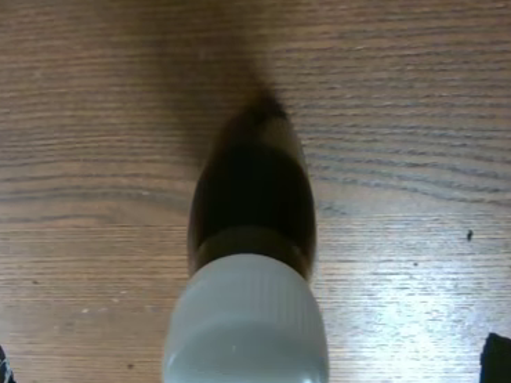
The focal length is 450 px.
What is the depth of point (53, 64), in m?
0.167
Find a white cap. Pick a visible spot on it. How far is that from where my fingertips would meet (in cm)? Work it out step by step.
Where the fingertips would meet: at (225, 370), depth ≈ 9.5 cm
White cap: at (245, 353), depth ≈ 7.3 cm
Ahead = object depth - fingertip depth = 7.3 - 9.5 = -2.2 cm
Right of the fingertips ≈ 0.3 cm
Down from the fingertips ≈ -1.1 cm
Straight-line distance = sqrt(ahead^2 + right^2 + down^2) = sqrt((-2.2)^2 + 0.3^2 + (-1.1)^2) = 2.5 cm
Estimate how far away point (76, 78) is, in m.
0.169
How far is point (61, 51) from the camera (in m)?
0.165
